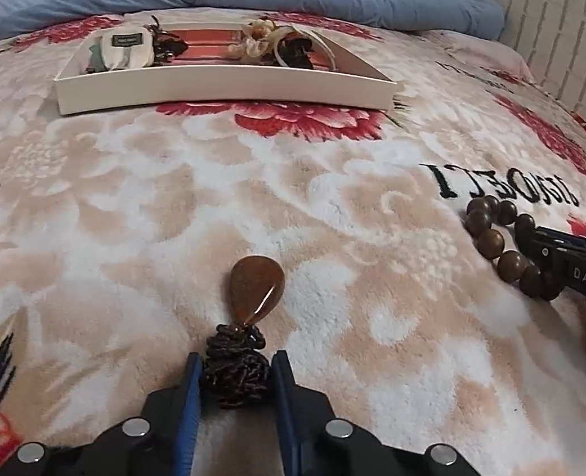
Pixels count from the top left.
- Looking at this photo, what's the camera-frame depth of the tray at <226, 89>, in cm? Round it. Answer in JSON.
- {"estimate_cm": 28}
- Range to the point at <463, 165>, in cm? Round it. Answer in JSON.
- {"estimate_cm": 30}
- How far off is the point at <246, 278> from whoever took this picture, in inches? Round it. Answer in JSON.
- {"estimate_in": 6}
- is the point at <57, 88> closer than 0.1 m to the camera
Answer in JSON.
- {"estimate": false}
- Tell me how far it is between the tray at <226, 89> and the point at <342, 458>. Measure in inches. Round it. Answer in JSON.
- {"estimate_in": 11}
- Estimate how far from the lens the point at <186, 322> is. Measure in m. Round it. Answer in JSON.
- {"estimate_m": 0.13}
